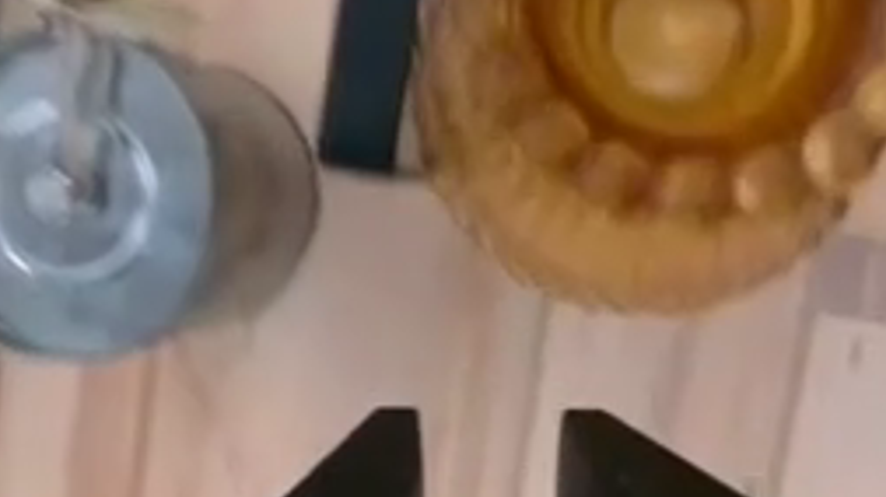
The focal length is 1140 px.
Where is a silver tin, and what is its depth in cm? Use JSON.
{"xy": [75, 281], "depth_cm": 25.7}
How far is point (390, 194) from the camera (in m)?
0.329
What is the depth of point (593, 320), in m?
0.322
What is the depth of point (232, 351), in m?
0.340
